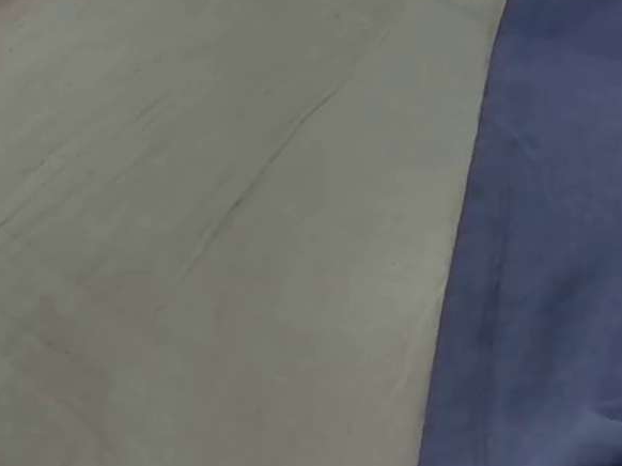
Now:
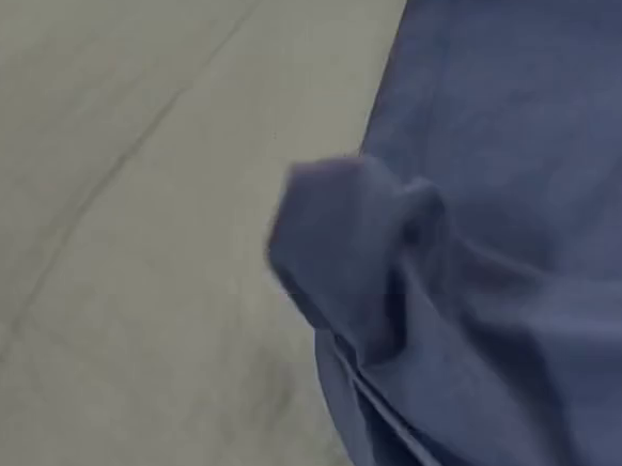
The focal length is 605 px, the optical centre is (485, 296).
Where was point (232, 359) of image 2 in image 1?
[419, 196]
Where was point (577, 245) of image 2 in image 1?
[610, 156]
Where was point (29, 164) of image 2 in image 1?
[249, 99]
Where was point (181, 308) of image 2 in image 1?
[382, 172]
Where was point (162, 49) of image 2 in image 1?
[333, 46]
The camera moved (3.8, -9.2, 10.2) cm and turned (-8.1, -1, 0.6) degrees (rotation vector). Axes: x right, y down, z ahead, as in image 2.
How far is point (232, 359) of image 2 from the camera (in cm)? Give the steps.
In image 1: (419, 196)
Lens distortion: too large to triangulate
Depth ≈ 14.1 cm
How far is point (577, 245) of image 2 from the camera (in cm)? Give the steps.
In image 1: (610, 156)
Lens distortion: small
With the camera's turn undone = (610, 156) rotated by (8.1, 1, -0.6) degrees = (625, 60)
Disparity in y = 60 − 245 = -185 px
Pixels from centre = 60 − 296 = -236 px
Depth = (focal length × move down − pixels from centre × move ahead) ÷ disparity = (605 × (-9.2) − (-236) × 10.2) ÷ (-185) = (-5566 − (-2407.2)) ÷ (-185) = -3158.8 ÷ (-185) = 17.1 cm
